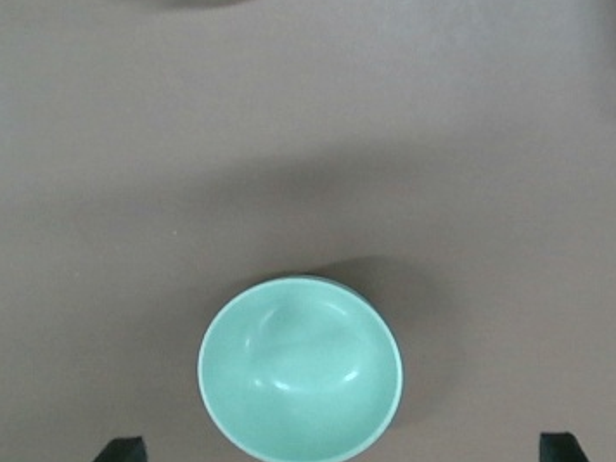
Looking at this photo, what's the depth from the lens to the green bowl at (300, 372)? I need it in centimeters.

Its depth is about 49.4 centimeters.

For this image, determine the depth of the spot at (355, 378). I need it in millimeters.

It's roughly 486 millimeters from the lens.

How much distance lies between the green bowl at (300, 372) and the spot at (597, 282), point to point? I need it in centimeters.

It comes to 22.3 centimeters.

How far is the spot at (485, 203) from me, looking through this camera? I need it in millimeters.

That's 458 millimeters.

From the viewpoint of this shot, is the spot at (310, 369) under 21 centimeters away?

Nope

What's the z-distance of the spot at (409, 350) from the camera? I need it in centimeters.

49.3 centimeters, roughly.

